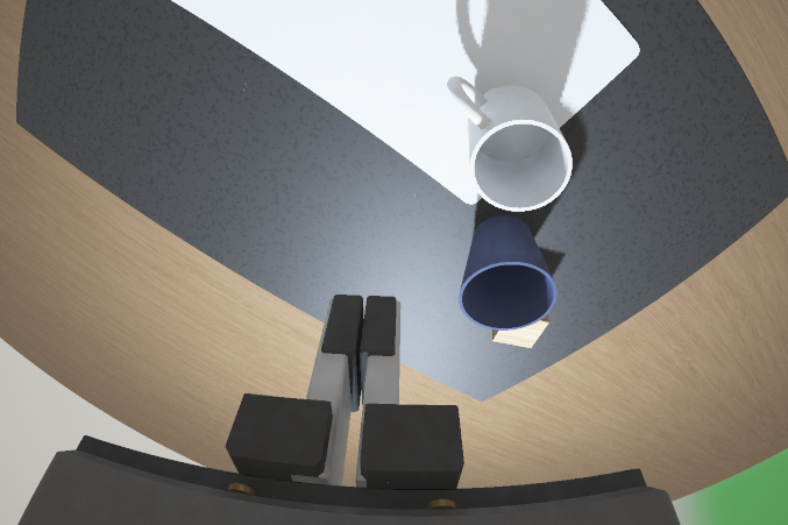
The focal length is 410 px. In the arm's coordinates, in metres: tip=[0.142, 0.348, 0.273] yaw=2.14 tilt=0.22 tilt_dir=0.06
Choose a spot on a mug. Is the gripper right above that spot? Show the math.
Mug: pixel (513, 151)
Where the gripper would land: (426, 71)
Error right in the image ~ 0.081 m
Error up in the image ~ -0.063 m
Image right, in the arm's axes = (cos(yaw), sin(yaw)) = (cos(2.14), sin(2.14)) = (-0.539, 0.842)
Image up, in the arm's axes = (-sin(yaw), cos(yaw)) = (-0.842, -0.539)
Move = error right * image right + error up * image up = 0.081 * (-0.539, 0.842) + (-0.063) * (-0.842, -0.539) = (0.009, 0.102) m
Goal = tip + move = (0.142, 0.348) + (0.009, 0.102) = (0.151, 0.450) m
Distance to move = sqrt(0.009**2 + 0.102**2) = 0.102 m
Lined up (within 0.02 m)? 0.102 >= 0.02, so no
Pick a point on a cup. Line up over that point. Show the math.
Cup: pixel (509, 284)
Where the gripper would land: (426, 71)
Error right in the image ~ 0.098 m
Error up in the image ~ -0.196 m
Image right, in the arm's axes = (cos(yaw), sin(yaw)) = (cos(2.14), sin(2.14)) = (-0.539, 0.842)
Image up, in the arm's axes = (-sin(yaw), cos(yaw)) = (-0.842, -0.539)
Move = error right * image right + error up * image up = 0.098 * (-0.539, 0.842) + (-0.196) * (-0.842, -0.539) = (0.112, 0.188) m
Goal = tip + move = (0.142, 0.348) + (0.112, 0.188) = (0.254, 0.536) m
Distance to move = sqrt(0.112**2 + 0.188**2) = 0.219 m
Already lined up (within 0.02 m)? 0.219 >= 0.02, so no
